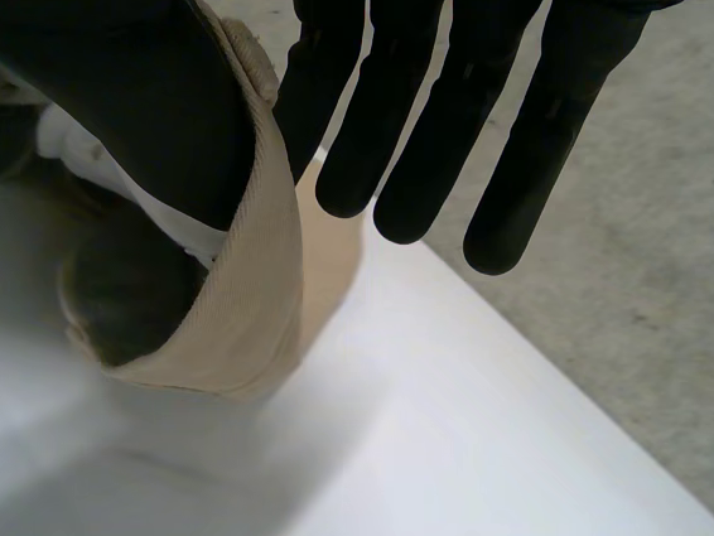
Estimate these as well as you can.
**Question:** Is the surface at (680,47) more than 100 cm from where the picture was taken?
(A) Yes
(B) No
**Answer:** B

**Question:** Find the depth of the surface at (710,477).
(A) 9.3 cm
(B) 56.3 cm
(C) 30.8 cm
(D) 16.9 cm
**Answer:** B

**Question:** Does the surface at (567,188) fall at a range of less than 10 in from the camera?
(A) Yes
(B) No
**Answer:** B

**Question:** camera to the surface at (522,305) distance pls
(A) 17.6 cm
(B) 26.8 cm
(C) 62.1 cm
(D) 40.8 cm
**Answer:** C

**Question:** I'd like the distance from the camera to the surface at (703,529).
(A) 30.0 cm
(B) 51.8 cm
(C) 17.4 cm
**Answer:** B

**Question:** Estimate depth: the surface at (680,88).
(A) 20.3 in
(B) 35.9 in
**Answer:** A

